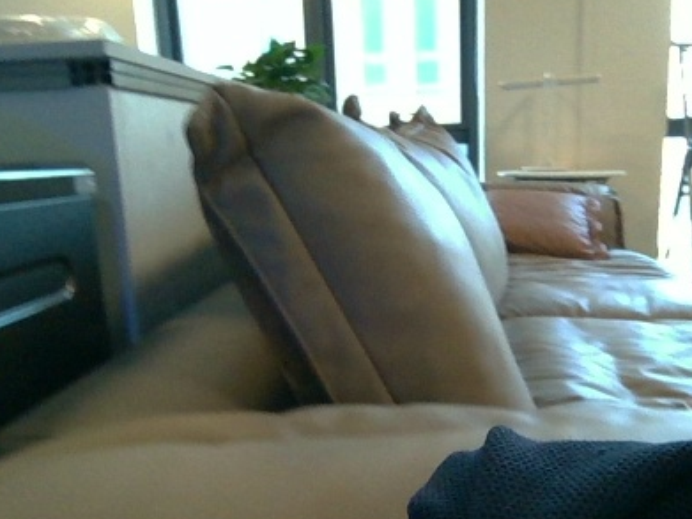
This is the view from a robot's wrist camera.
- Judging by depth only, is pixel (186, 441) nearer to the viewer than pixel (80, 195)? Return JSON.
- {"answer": true}
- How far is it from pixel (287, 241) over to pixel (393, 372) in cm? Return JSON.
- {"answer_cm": 12.2}
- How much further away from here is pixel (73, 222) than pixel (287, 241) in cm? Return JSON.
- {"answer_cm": 12.8}
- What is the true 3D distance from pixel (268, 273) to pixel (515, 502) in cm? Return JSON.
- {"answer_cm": 43.5}
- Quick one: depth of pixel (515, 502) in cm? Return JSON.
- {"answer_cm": 7.7}
